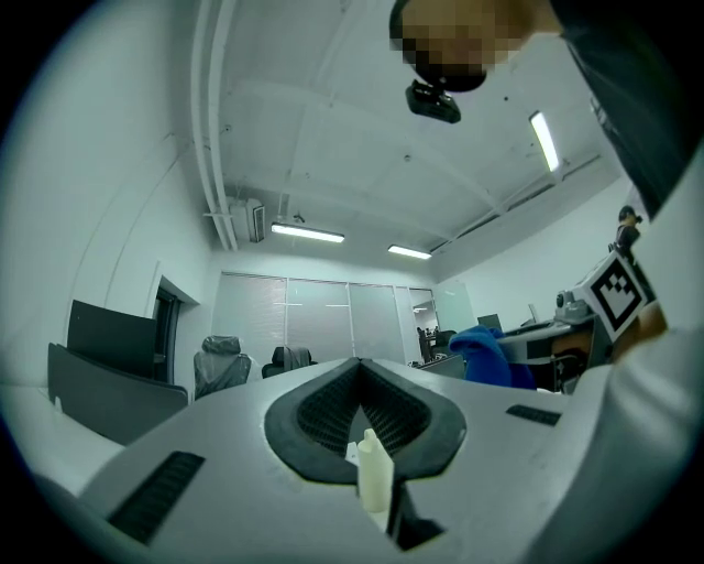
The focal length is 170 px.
I'd like the distance from the camera to pixel (244, 203). No need to be exact.
=> 7 feet.
What is the depth value of pixel (443, 234)? No need to be exact.
=> 12 feet.
Pixel (284, 286) — depth? No need to be exact.
=> 9 feet.
